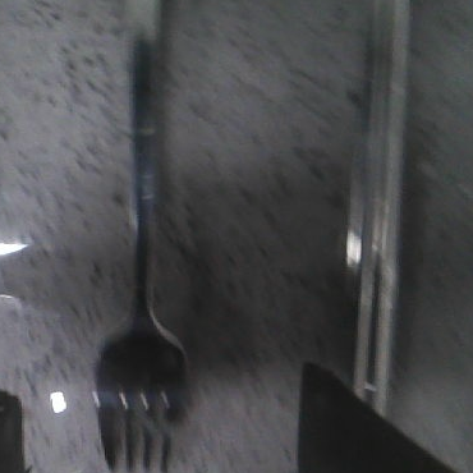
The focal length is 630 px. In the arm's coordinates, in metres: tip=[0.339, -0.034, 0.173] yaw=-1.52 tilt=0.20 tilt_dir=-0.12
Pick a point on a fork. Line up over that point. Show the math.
Fork: pixel (141, 364)
Going straight down, the gripper lands at: (159, 344)
Offset right in the image ~ -0.005 m
Offset up in the image ~ -0.006 m
Image right, in the arm's axes = (cos(yaw), sin(yaw)) = (cos(-1.52), sin(-1.52)) = (0.051, -0.999)
Image up, in the arm's axes = (-sin(yaw), cos(yaw)) = (0.999, 0.051)
Move = offset right * image right + offset up * image up = -0.005 * (0.051, -0.999) + (-0.006) * (0.999, 0.051) = (-0.006, 0.005) m
Target = tip + move = (0.339, -0.034) + (-0.006, 0.005) = (0.333, -0.029) m
Length of the move = sqrt((-0.006)**2 + 0.005**2) = 0.008 m
Lined up before the move (within 0.02 m)? 0.008 < 0.02, so yes
